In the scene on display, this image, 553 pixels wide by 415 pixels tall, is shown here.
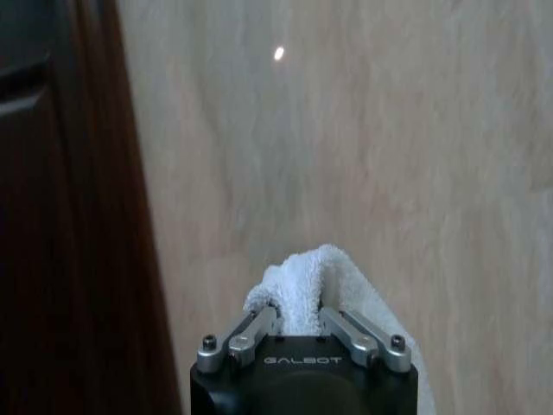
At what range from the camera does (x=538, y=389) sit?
0.986 feet

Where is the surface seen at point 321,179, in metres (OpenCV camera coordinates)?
(0.049, -0.028, 0.322)

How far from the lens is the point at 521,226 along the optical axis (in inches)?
11.63

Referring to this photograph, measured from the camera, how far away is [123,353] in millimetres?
330

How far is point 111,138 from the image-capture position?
0.32 m

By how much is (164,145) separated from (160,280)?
125mm

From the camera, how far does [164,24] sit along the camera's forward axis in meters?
0.33

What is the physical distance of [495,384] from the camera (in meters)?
0.31

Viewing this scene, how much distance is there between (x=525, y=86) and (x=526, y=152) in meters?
0.05

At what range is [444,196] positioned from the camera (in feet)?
1.00

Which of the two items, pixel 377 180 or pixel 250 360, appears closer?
pixel 250 360

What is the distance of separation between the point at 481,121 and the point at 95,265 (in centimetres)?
44.8

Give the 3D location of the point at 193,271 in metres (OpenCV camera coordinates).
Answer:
(-0.104, 0.054, 0.343)

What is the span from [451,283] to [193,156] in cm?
31.5

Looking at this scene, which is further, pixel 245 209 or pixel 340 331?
pixel 245 209

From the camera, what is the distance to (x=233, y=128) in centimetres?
33.1

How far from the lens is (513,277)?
29.9cm

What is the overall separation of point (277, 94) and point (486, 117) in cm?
22.4

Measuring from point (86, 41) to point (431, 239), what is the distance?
1.375 ft

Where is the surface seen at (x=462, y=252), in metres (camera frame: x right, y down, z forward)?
(0.201, 0.032, 0.305)
